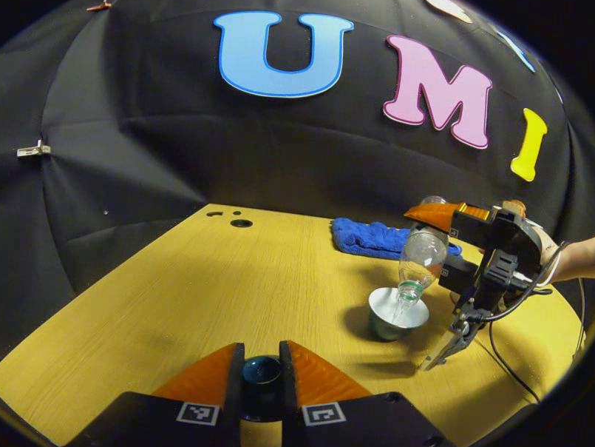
Measured from the camera, the closer of the spot at pixel <162, 329> and the spot at pixel <351, 263> is the spot at pixel <162, 329>.
Measured from the camera, the farther of the spot at pixel <165, 283> and the spot at pixel <83, 195> is the spot at pixel <83, 195>.
As the crow flies, the spot at pixel <96, 197> to the spot at pixel <351, 263> is 65.4 cm.
Along the camera's viewing axis, the spot at pixel <108, 141> is 44.3 cm out.
The 3D distance between the spot at pixel <83, 195> and the spot at pixel <108, 141> comes to 17.8 cm.
Along the camera's viewing axis, the spot at pixel <96, 197> is 45.8 cm out.
The spot at pixel <230, 331> has a depth from the camera of 22.3 cm.
